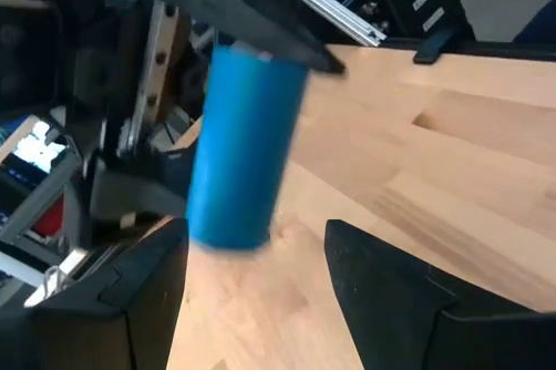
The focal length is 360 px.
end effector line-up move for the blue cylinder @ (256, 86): 0 centimetres left, then 4 centimetres up
